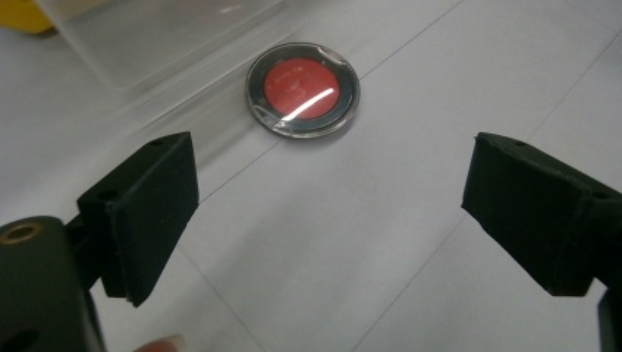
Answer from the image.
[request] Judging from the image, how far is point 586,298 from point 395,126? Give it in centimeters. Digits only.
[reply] 12
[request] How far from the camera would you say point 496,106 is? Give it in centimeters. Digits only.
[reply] 19
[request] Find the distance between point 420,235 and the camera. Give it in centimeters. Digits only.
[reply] 15
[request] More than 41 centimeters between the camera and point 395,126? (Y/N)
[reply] N
